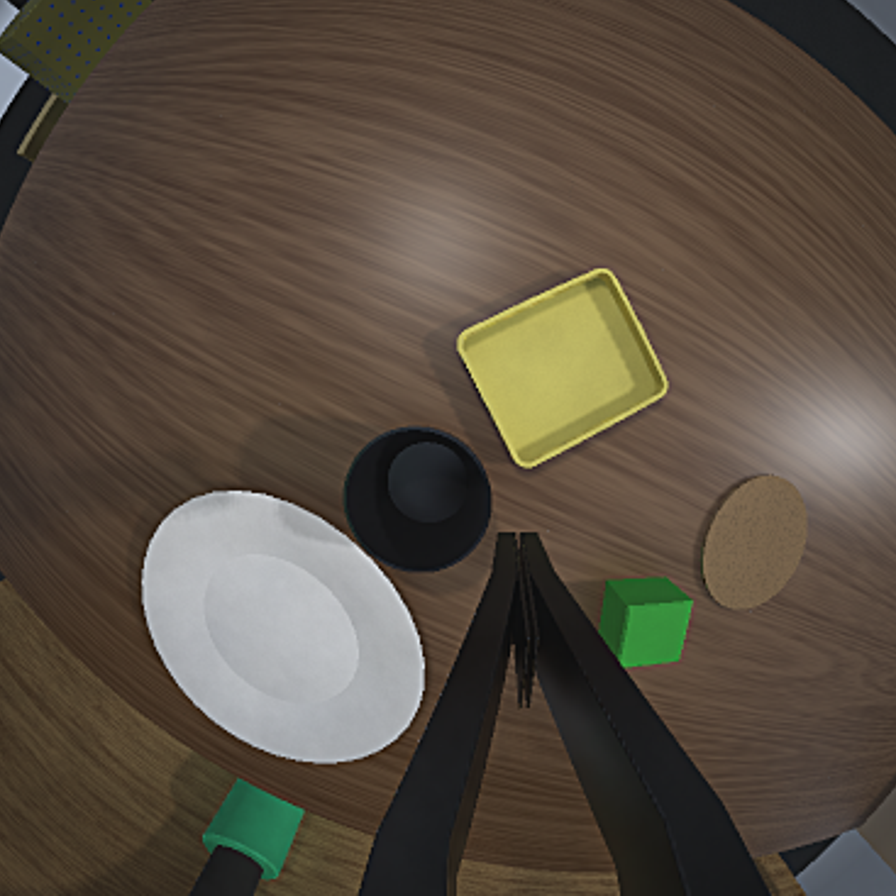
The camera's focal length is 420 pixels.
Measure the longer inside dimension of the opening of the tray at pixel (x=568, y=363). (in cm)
8.8
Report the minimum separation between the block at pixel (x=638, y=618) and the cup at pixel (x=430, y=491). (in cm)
8.6
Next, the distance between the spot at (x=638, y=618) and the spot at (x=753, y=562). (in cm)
10.5
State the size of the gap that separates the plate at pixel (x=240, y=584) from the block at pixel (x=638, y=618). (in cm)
10.2
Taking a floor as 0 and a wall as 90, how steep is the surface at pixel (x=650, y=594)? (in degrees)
88
